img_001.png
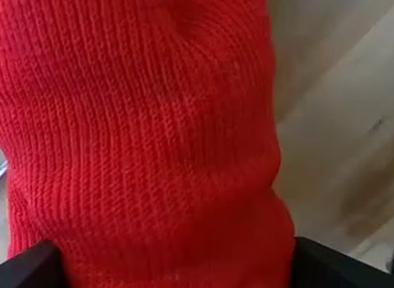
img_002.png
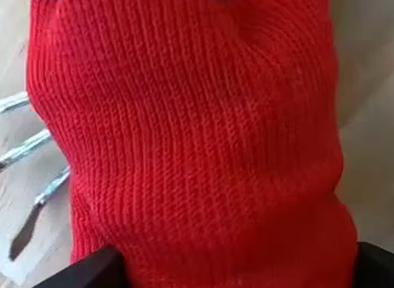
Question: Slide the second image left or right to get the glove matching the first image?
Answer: left

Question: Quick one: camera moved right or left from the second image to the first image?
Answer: right

